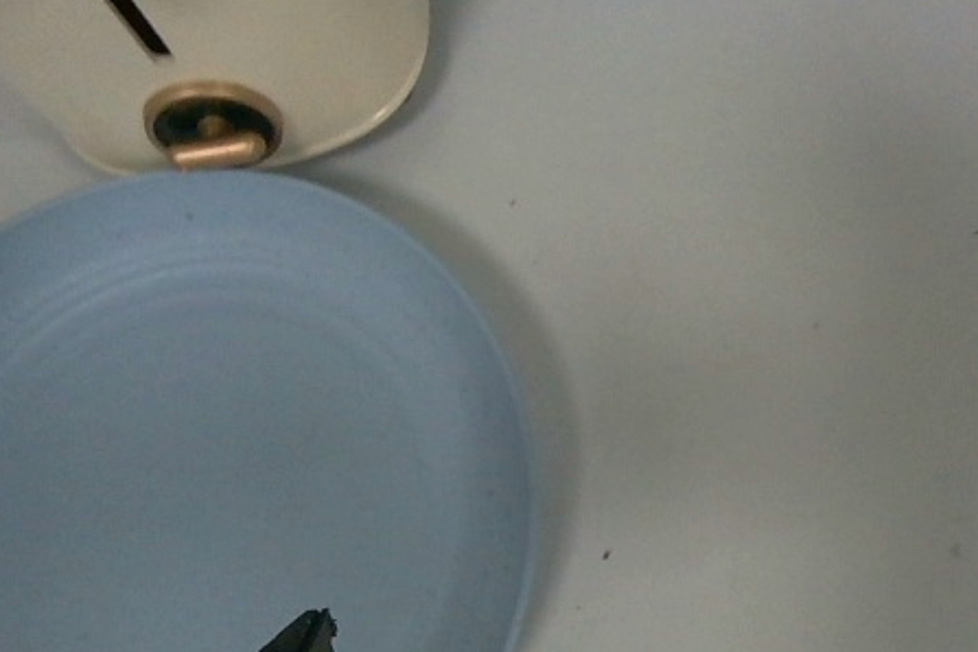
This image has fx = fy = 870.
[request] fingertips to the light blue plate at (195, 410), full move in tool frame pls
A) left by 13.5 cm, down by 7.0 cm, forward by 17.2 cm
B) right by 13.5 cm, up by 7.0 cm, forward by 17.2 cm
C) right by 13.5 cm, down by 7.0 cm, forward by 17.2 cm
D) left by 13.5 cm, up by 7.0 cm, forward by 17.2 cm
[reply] A) left by 13.5 cm, down by 7.0 cm, forward by 17.2 cm
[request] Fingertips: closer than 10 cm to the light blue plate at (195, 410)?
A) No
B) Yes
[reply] A) No
